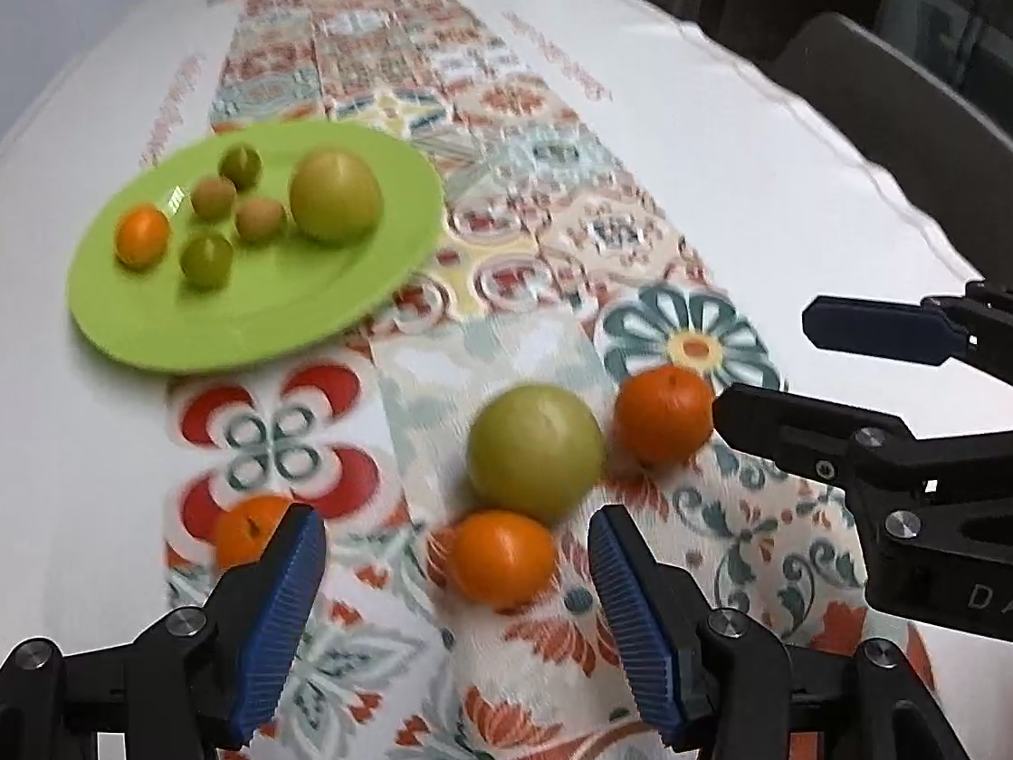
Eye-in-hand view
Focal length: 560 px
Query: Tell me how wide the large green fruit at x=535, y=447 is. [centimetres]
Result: About 4.7 cm.
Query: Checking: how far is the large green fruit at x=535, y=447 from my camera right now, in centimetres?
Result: About 17.6 cm.
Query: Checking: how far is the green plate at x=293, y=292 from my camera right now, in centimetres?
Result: About 26.5 cm.
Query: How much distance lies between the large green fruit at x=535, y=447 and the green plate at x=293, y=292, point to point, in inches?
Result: About 6.0 in.
